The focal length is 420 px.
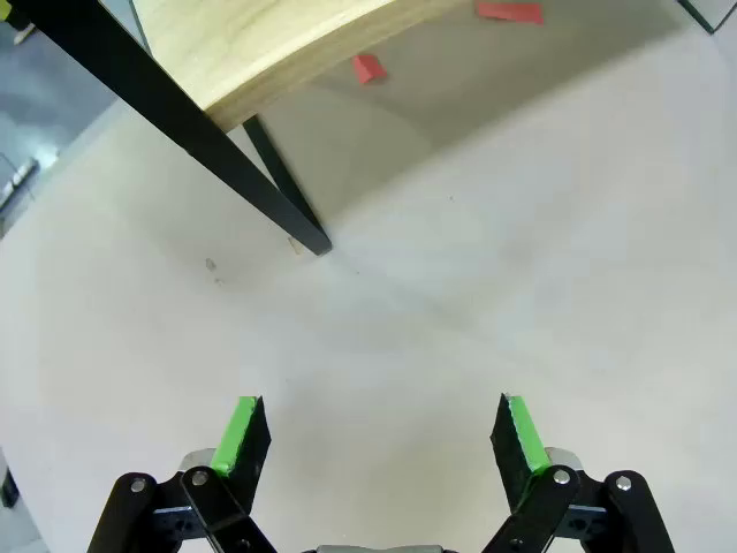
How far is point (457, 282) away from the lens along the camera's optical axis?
0.24 meters

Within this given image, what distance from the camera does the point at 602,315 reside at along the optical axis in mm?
227

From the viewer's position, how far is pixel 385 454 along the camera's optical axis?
0.763 feet

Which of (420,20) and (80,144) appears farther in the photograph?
(80,144)

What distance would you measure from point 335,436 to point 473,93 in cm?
23.5

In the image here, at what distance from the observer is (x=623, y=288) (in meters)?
0.23

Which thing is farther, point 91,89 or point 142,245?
point 91,89

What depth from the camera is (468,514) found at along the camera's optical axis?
22.2cm

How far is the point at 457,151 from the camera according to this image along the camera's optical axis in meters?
0.25

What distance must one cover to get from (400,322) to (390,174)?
0.09 meters

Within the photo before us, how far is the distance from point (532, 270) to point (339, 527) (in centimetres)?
19.7

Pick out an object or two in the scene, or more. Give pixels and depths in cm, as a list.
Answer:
- thin black leg [174,121]: 8.8 cm

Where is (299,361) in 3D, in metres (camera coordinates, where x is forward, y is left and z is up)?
(0.245, 0.044, -0.046)

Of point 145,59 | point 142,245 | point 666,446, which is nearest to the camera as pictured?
point 145,59

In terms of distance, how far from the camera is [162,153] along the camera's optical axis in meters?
0.28

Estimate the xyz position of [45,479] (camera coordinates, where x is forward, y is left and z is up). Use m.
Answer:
(0.259, 0.292, -0.175)

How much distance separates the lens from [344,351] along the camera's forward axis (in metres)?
0.24

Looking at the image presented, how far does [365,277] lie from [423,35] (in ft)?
0.60
